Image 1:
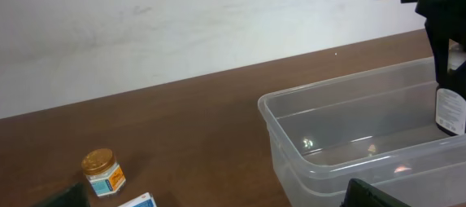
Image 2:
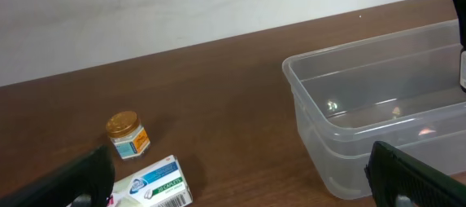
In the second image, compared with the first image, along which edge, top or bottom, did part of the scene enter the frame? Bottom.
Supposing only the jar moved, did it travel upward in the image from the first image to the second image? Yes.
